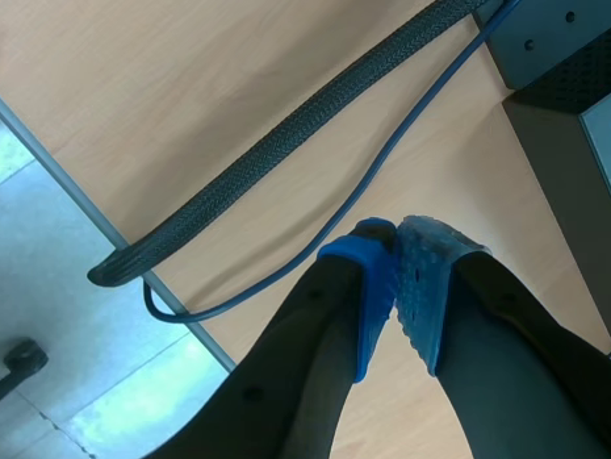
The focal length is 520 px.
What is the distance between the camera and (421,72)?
295 millimetres

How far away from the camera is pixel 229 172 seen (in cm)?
27.1

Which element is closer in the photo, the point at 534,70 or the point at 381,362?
the point at 534,70

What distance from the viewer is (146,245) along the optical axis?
286mm

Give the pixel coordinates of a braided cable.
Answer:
(321,119)

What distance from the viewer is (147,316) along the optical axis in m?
1.082

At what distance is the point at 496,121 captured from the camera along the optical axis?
0.311m

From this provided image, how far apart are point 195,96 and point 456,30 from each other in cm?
15.3

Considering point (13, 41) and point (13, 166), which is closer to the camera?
point (13, 41)

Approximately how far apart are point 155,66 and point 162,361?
94.3 cm

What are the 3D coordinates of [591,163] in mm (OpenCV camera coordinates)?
(145, -33, 249)

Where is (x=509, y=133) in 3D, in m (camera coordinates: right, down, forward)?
(0.128, -0.060, 0.314)

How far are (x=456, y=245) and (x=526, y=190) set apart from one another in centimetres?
25.1

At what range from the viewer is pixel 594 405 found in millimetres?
63

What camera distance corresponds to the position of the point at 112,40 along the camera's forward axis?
0.883 feet

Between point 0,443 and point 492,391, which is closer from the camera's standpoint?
point 492,391

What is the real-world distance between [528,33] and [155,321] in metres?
0.960

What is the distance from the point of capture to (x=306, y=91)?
289 mm
